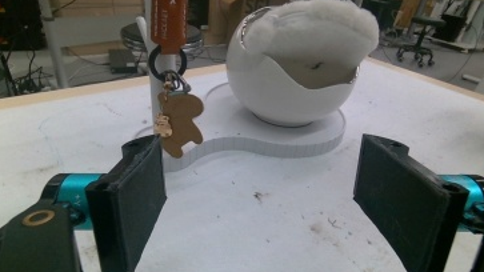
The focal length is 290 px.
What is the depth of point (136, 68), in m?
2.050
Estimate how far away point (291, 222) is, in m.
0.217
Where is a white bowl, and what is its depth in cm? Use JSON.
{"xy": [287, 104], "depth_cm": 27.1}
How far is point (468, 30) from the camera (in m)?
3.450
